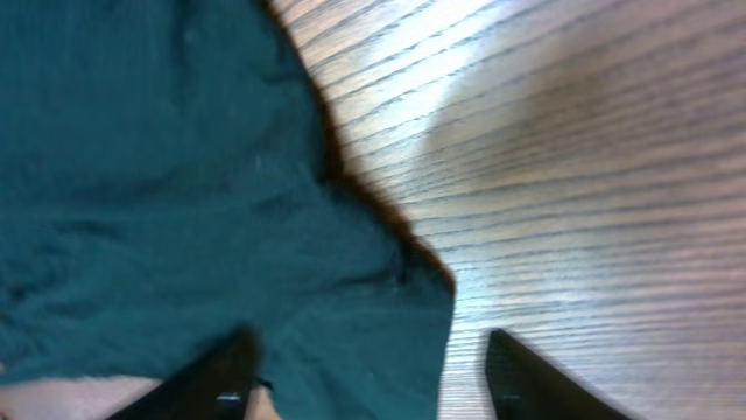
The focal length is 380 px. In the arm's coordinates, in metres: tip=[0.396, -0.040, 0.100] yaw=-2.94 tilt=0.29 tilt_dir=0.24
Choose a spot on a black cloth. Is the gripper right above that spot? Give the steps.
Black cloth: at (184, 235)
Spot straight below the gripper: (432, 191)
Error right in the image ~ -0.164 m
Error up in the image ~ -0.052 m
Image right, in the arm's axes = (cos(yaw), sin(yaw)) = (cos(-2.94), sin(-2.94)) = (-0.980, -0.200)
Image up, in the arm's axes = (-sin(yaw), cos(yaw)) = (0.200, -0.980)
Move = error right * image right + error up * image up = -0.164 * (-0.980, -0.200) + (-0.052) * (0.200, -0.980) = (0.150, 0.084) m
New position = tip + move = (0.396, -0.040) + (0.150, 0.084) = (0.546, 0.044) m
Distance to move = sqrt(0.150**2 + 0.084**2) = 0.172 m
Lined up (within 0.02 m)? 0.172 >= 0.02, so no
